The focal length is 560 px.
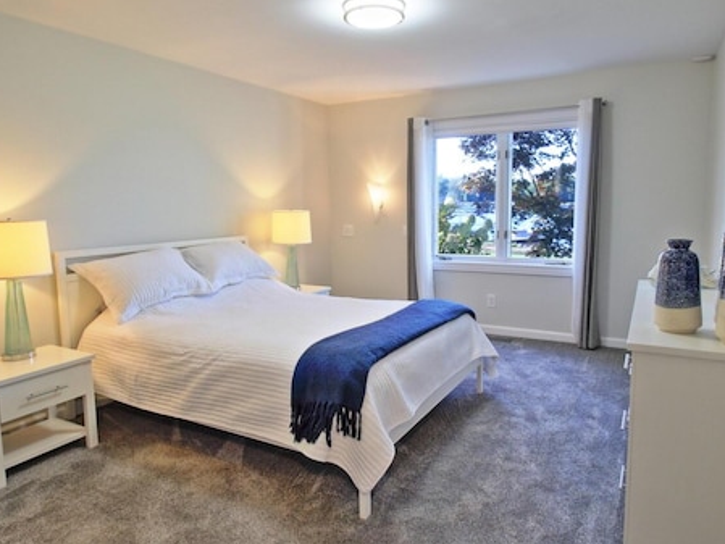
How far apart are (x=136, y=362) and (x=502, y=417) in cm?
214

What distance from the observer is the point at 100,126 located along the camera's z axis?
3.59 metres

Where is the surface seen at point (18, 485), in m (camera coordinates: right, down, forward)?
(-1.61, 1.00, 2.61)

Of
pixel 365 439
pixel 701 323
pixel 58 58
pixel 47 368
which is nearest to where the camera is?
pixel 701 323

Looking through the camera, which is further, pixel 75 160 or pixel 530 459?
pixel 75 160

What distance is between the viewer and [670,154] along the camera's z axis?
4355mm

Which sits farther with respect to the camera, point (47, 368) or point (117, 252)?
point (117, 252)

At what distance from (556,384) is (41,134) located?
364cm

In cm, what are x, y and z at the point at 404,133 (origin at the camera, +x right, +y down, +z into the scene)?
(41, -136, 544)

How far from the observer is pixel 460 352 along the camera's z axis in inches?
133

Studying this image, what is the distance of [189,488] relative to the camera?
2.55 m

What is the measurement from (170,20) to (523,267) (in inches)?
137

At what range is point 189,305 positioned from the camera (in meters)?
3.51

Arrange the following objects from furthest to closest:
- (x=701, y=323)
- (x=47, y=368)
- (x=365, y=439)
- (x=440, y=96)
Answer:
(x=440, y=96), (x=47, y=368), (x=365, y=439), (x=701, y=323)

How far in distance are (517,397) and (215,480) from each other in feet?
6.54

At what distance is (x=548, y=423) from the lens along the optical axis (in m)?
3.22

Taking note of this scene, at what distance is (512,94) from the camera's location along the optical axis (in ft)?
16.1

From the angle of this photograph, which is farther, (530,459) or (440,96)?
(440,96)

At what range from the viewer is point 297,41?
3.61 metres

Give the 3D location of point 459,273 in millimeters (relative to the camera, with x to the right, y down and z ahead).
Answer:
(948, 18, 5417)

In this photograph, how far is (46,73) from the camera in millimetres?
3252

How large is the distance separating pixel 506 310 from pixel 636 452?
3445mm

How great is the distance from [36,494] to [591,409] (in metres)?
3.03
